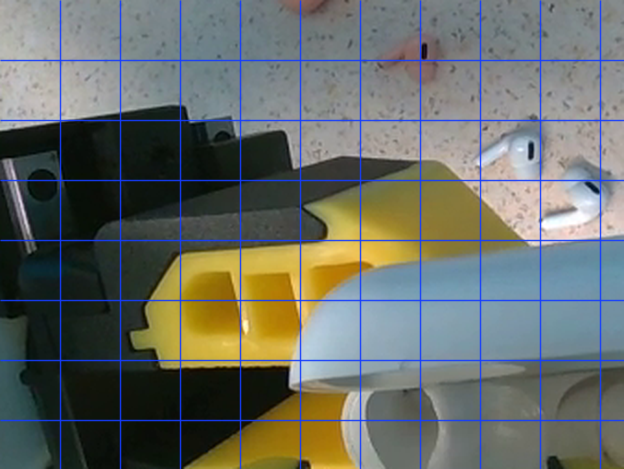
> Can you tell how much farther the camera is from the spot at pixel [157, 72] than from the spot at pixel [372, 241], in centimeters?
About 33.5 cm further away.
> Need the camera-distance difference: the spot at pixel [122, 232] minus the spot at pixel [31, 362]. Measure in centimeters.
Roughly -2.9 cm.
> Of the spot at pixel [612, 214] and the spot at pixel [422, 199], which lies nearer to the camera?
That's the spot at pixel [422, 199].
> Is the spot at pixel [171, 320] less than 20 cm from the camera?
Yes.
